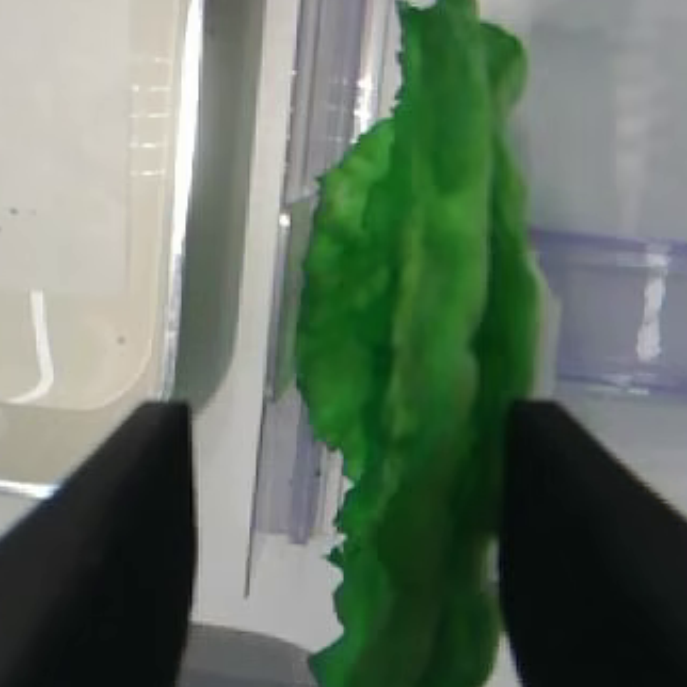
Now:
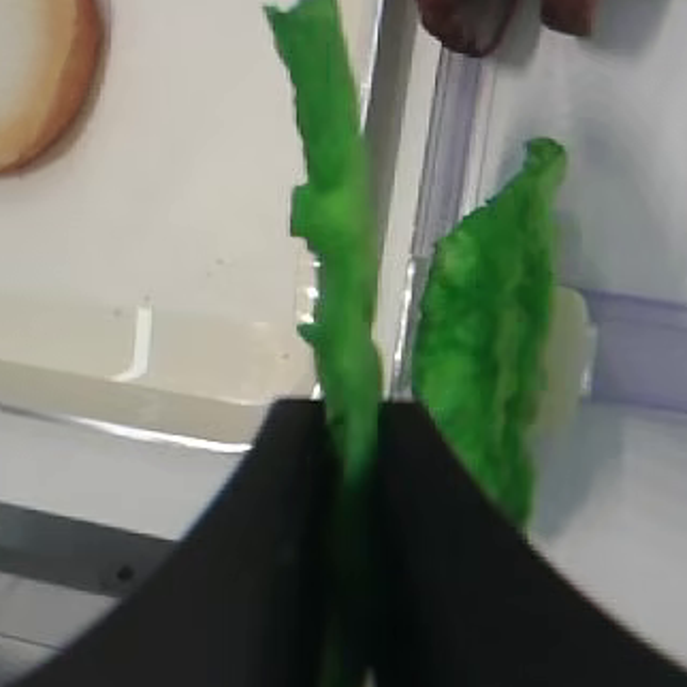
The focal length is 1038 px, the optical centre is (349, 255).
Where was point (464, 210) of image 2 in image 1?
[360, 124]
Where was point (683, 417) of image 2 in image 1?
[673, 393]
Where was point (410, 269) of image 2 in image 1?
[284, 218]
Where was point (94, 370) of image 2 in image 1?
out of view
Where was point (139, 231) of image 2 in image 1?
out of view
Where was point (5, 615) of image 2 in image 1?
out of view
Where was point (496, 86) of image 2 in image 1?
out of view
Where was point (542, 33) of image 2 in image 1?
out of view
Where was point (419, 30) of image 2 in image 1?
out of view
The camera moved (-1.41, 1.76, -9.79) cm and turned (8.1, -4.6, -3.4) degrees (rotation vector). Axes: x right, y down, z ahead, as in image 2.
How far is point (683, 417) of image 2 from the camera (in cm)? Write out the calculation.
Same point in image 1: (673, 393)
Lens distortion: small
Corrected for the turn = (673, 393) rotated by (-8.1, 4.6, 3.4) degrees = (765, 576)
Disparity in y = 576 - 417 = 159 px
Pixels from centre = 576 - 255 = 321 px
Depth = (focal length * move down - pixels from centre * move ahead) / disparity = (1038 * 1.76 - 321 * (-9.79)) / 159 = (1826.88 - (-3142.59)) / 159 = 4969.47 / 159 = 31.3 cm
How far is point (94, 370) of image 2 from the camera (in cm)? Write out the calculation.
Same point in image 1: out of view, so can't triangulate
Depth ~ 34.5 cm
